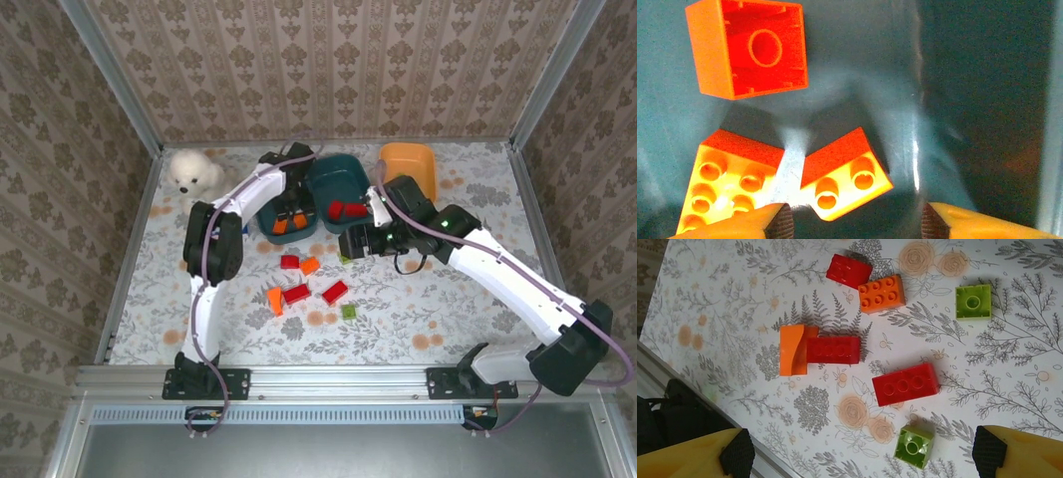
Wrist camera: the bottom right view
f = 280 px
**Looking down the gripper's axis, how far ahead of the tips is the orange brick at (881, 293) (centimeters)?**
23.0 cm

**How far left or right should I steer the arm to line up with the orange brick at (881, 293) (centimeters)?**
right 2.4 cm

